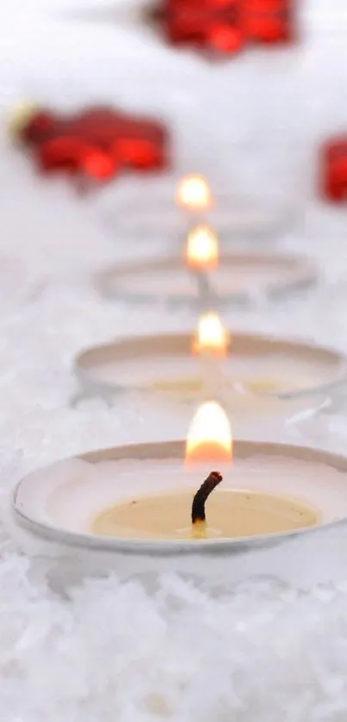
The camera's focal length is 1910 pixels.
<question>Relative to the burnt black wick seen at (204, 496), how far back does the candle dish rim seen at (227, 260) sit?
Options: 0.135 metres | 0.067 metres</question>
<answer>0.135 metres</answer>
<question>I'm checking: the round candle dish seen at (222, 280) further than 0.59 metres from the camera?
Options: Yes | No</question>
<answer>No</answer>
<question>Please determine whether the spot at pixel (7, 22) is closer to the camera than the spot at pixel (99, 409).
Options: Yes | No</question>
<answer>No</answer>
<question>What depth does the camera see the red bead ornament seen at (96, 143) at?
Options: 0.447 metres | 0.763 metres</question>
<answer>0.447 metres</answer>
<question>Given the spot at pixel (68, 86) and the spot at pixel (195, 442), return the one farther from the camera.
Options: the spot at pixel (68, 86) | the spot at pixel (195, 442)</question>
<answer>the spot at pixel (68, 86)</answer>
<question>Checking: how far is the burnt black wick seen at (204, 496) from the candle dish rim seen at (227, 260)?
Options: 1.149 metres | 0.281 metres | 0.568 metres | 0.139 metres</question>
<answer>0.139 metres</answer>
